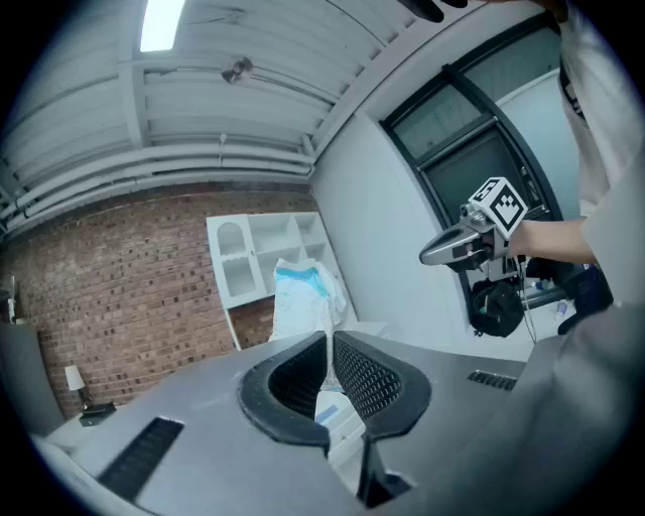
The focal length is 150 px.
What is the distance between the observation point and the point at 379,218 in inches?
54.27

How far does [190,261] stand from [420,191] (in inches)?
79.50

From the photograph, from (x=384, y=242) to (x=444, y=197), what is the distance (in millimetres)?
724

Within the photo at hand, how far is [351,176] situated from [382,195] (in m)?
0.45

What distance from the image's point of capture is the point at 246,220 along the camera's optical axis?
1.11 m

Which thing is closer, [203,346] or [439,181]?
[203,346]

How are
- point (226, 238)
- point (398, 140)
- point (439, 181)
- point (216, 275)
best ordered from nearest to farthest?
point (216, 275)
point (226, 238)
point (439, 181)
point (398, 140)

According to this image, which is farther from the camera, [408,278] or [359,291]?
[359,291]

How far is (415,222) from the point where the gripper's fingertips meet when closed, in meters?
1.30

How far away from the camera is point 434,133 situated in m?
1.07

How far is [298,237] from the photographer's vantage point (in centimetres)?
137.5

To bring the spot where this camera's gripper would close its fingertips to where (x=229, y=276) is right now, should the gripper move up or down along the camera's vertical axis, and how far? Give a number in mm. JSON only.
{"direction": "down", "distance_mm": 81}

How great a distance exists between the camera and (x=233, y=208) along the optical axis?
139.1 centimetres

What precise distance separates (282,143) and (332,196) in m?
0.93

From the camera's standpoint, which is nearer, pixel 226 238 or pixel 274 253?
pixel 226 238

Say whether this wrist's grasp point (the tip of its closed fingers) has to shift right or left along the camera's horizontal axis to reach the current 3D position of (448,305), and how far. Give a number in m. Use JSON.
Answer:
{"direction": "right", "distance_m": 0.966}

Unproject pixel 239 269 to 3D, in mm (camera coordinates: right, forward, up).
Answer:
(-624, 1000, -89)

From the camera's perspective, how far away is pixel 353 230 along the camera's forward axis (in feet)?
5.32

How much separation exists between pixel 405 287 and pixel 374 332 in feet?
1.61

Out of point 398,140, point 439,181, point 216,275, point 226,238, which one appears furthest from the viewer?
point 398,140

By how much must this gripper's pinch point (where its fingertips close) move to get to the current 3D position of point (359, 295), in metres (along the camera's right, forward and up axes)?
(0.354, 1.548, -0.380)

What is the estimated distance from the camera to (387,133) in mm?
1256

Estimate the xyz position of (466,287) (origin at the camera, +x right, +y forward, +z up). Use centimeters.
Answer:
(117.9, 101.8, -26.0)

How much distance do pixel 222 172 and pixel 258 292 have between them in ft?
4.18

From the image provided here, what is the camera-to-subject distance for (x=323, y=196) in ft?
6.29

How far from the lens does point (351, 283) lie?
1.73m

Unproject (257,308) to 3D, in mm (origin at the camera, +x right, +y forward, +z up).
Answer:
(-620, 1258, -464)
